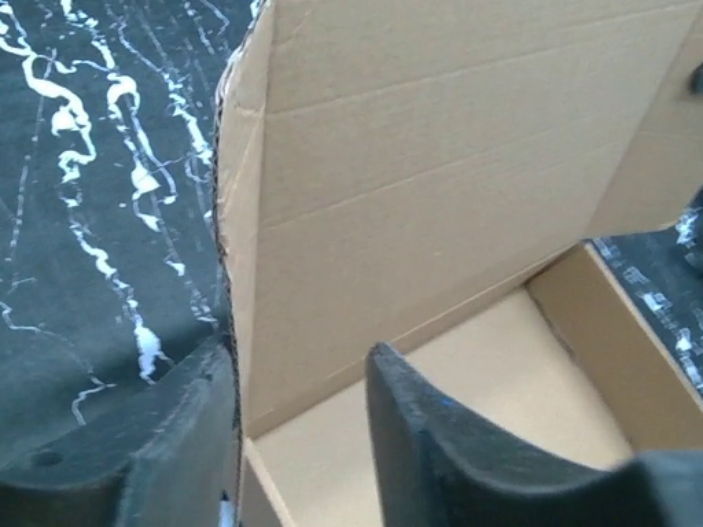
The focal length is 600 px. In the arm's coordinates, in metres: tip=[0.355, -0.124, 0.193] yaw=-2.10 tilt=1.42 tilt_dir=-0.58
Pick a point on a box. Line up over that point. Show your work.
Box: at (466, 124)
Where the gripper would land: (182, 485)
Gap right in the image ≈ 0.064 m
Gap up in the image ≈ 0.097 m
Image right, in the arm's axes = (cos(yaw), sin(yaw)) = (cos(-2.10), sin(-2.10)) = (-0.505, -0.863)
Image up, in the arm's axes = (-sin(yaw), cos(yaw)) = (0.863, -0.505)
Move = gap right · image right + gap up · image up = 0.064 · (-0.505, -0.863) + 0.097 · (0.863, -0.505) = (0.051, -0.104) m
New position = tip + move = (0.355, -0.124) + (0.051, -0.104) = (0.406, -0.228) m
Distance to move = √(0.051² + (-0.104)²) = 0.116 m
Lined up to begin with (within 0.02 m)? 0.116 ≥ 0.02, so no
